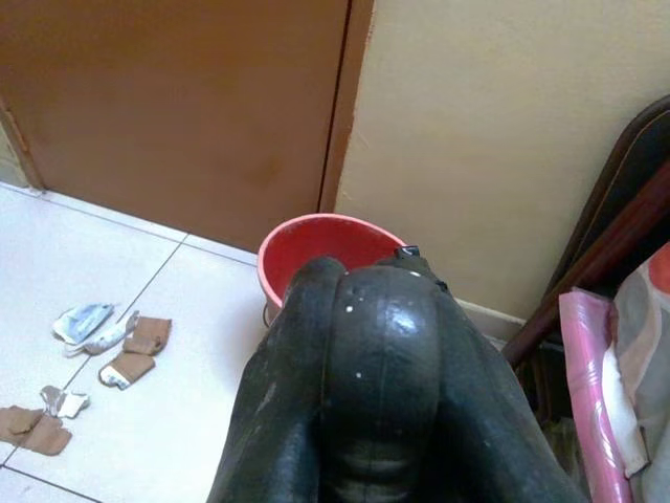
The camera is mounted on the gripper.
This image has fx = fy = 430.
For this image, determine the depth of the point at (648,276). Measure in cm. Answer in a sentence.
From the viewpoint of this photo, the point at (648,276) is 57.5 cm away.

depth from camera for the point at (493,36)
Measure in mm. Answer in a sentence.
The z-distance from the camera to the point at (493,36) is 609 mm.

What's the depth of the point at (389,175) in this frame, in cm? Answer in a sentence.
Looking through the camera, the point at (389,175) is about 82.3 cm away.

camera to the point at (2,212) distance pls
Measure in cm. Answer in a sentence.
Seen from the camera, the point at (2,212) lies at a depth of 105.0 cm.

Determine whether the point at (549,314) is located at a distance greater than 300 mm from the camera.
Yes

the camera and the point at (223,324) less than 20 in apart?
No

